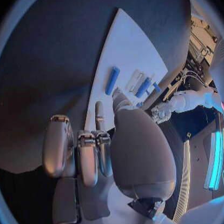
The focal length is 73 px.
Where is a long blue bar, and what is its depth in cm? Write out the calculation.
Position in the image: (112, 81)
Endpoints: (107, 94), (116, 67)
Size in the image = sqrt((116 - 107)**2 + (94 - 67)**2) = 28 px
Actual size ~ 4.9 cm
Depth = focal length * actual size / size in the image = 73 * 4.9 / 28 = 12.8 cm
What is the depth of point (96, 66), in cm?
10.7
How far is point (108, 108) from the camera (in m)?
0.23
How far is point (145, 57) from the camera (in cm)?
14.5
